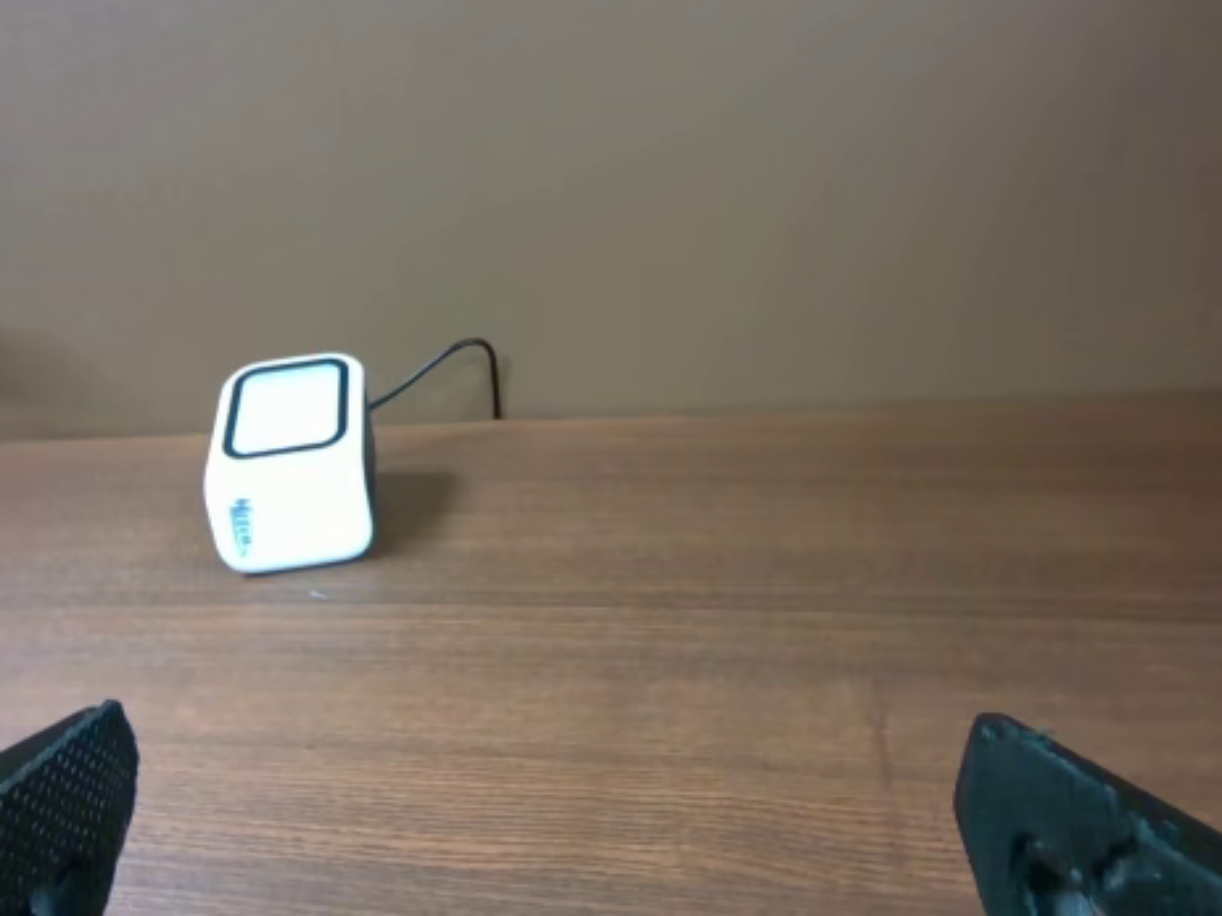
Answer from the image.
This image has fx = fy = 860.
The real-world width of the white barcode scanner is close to 9.3cm.
